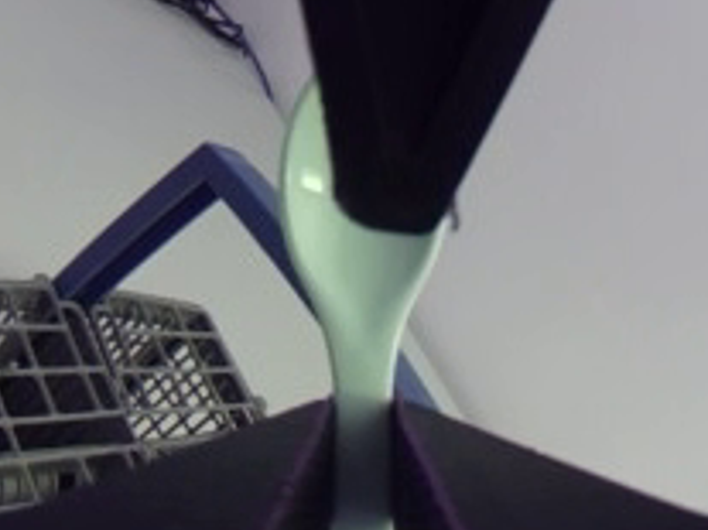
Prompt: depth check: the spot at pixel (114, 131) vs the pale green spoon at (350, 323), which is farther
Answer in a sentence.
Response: Between the spot at pixel (114, 131) and the pale green spoon at (350, 323), the more distant from the lens is the spot at pixel (114, 131).

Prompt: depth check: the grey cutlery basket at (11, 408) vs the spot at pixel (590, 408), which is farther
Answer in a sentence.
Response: Between the grey cutlery basket at (11, 408) and the spot at pixel (590, 408), the more distant from the lens is the spot at pixel (590, 408).

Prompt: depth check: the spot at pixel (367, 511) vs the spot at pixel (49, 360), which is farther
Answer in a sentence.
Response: Between the spot at pixel (367, 511) and the spot at pixel (49, 360), the more distant from the lens is the spot at pixel (49, 360).

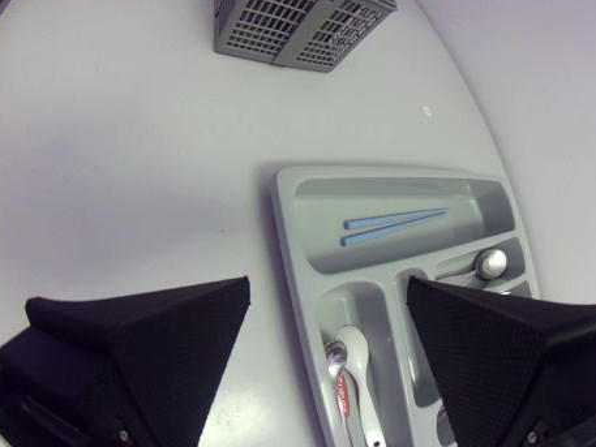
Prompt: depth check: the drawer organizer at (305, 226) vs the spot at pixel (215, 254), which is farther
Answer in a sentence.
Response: Between the drawer organizer at (305, 226) and the spot at pixel (215, 254), the more distant from the lens is the drawer organizer at (305, 226).

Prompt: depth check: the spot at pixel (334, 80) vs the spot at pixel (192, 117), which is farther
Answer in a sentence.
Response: Between the spot at pixel (334, 80) and the spot at pixel (192, 117), the more distant from the lens is the spot at pixel (334, 80).

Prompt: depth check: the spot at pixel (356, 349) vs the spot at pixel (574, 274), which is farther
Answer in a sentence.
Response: Between the spot at pixel (356, 349) and the spot at pixel (574, 274), the more distant from the lens is the spot at pixel (574, 274).

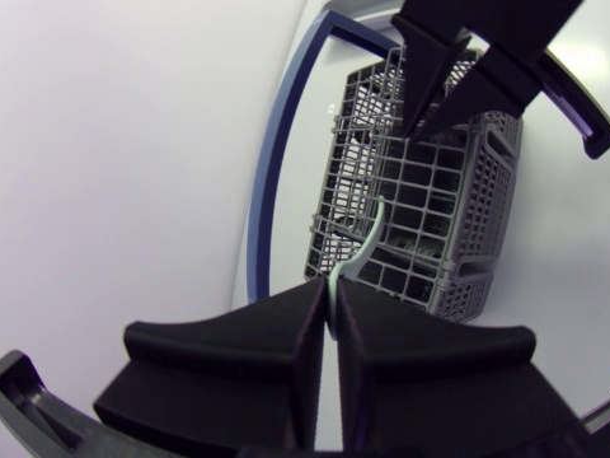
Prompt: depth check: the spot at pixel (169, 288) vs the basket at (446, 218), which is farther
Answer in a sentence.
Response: Between the spot at pixel (169, 288) and the basket at (446, 218), the more distant from the lens is the spot at pixel (169, 288).

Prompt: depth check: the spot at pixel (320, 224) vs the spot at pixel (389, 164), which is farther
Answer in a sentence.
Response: Between the spot at pixel (320, 224) and the spot at pixel (389, 164), the more distant from the lens is the spot at pixel (320, 224).

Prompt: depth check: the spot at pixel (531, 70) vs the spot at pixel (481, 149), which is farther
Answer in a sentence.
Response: Between the spot at pixel (531, 70) and the spot at pixel (481, 149), the more distant from the lens is the spot at pixel (481, 149).

